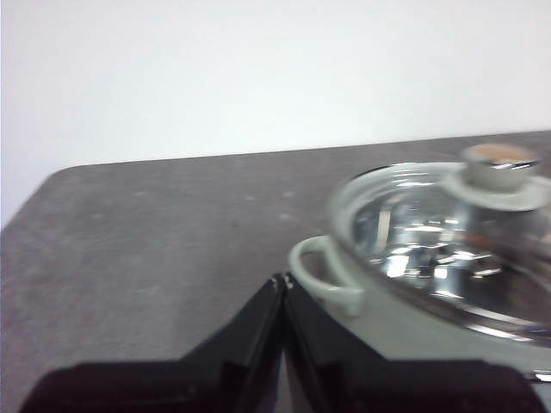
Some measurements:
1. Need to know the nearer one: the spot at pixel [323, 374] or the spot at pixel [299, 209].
The spot at pixel [323, 374]
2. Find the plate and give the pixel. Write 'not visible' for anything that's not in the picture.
not visible
